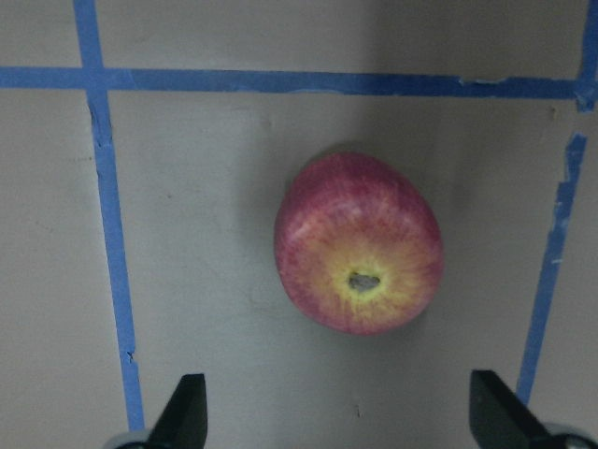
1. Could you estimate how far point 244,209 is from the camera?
~22.7 cm.
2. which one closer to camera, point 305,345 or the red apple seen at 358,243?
The red apple seen at 358,243.
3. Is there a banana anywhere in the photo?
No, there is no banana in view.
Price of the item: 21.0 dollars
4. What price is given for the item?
21.0 dollars
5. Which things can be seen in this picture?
An apple, strips of blue tape, a greyish surface and two dark gripper fingers are in view.
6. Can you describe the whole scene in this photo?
A red apple with a yellowish patch around its stem cavity rests on a plain greyish surface. Strips of blue tape cross the surface, and the dark tips of a gripper poke in at the bottom edge.
